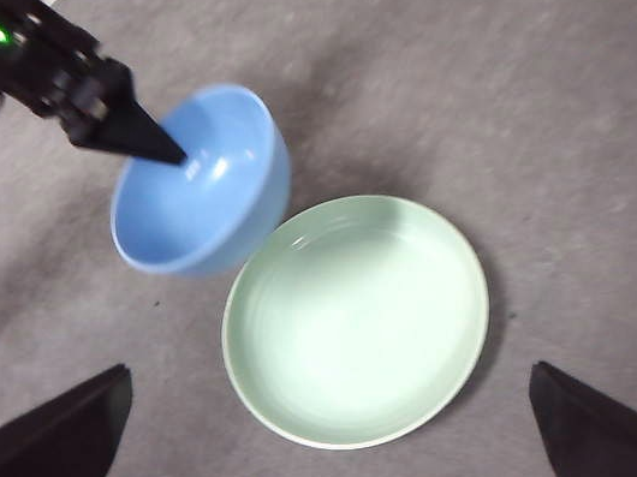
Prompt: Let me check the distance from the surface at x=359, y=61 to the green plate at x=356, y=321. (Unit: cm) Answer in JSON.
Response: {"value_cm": 29.1}

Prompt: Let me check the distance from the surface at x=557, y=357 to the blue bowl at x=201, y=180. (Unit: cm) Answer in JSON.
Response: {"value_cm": 28.8}

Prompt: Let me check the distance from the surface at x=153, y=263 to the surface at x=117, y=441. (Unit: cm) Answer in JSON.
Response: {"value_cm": 25.7}

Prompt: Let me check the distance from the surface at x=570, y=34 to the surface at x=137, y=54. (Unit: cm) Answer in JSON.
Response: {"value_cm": 49.7}

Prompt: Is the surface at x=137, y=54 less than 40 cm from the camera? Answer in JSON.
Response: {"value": false}

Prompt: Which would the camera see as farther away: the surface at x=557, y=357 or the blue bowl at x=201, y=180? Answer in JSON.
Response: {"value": "blue bowl at x=201, y=180"}

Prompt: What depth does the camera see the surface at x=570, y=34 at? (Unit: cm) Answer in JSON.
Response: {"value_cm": 50.1}

